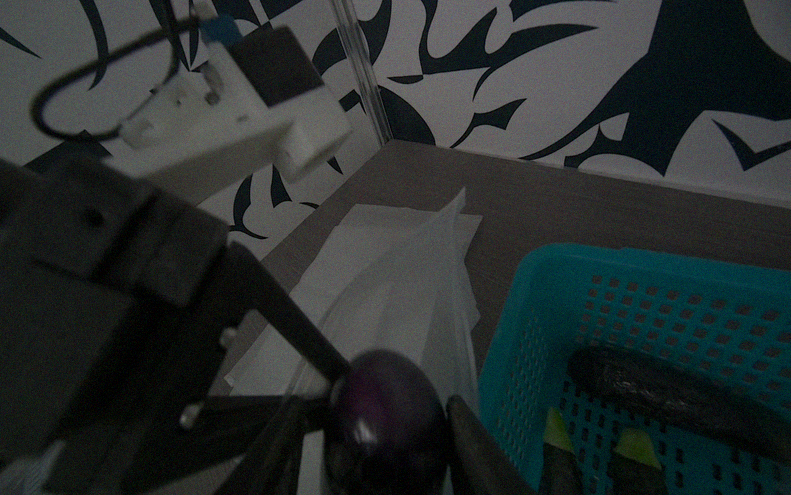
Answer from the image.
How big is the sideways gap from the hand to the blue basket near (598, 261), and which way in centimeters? Right by 16.3 cm.
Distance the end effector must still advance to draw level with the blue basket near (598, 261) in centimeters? 12.1 cm.
